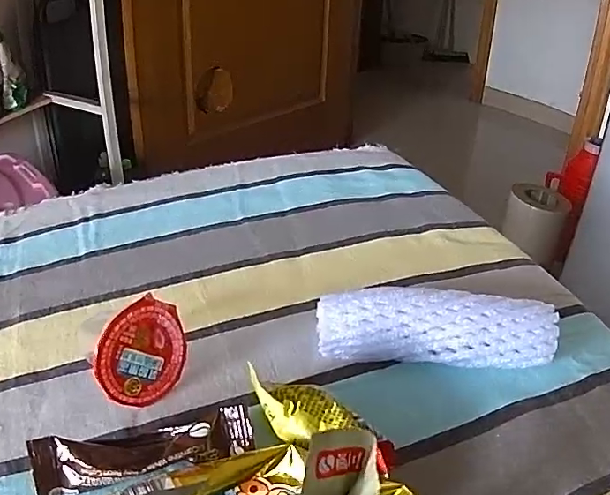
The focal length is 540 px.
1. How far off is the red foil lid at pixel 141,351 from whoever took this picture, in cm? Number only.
21.6
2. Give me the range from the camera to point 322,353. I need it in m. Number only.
0.244
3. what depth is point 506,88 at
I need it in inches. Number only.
97.1
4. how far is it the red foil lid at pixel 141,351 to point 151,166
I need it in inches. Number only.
43.8
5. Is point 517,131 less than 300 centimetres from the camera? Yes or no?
yes
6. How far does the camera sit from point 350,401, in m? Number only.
0.226
